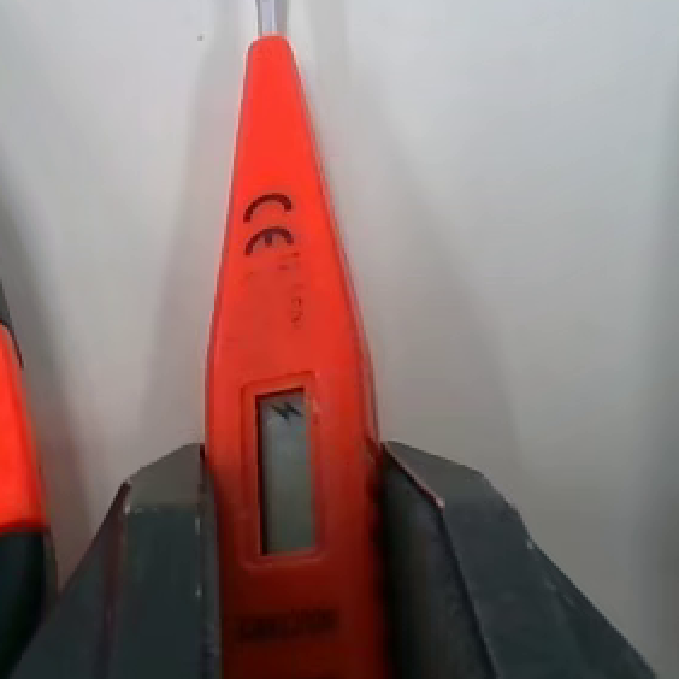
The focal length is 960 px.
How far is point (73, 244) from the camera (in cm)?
11.3
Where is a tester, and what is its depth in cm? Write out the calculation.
Pixel: (278, 449)
Edge pixels: (208, 468), (379, 463)
Size in the image = sqrt((379 - 208)^2 + (468 - 463)^2) = 171 px
Real size ≈ 1.6 cm
Distance = focal length * real size / size in the image = 960 * 1.6 / 171 = 9.0 cm
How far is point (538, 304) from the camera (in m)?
0.107
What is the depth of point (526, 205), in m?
0.112
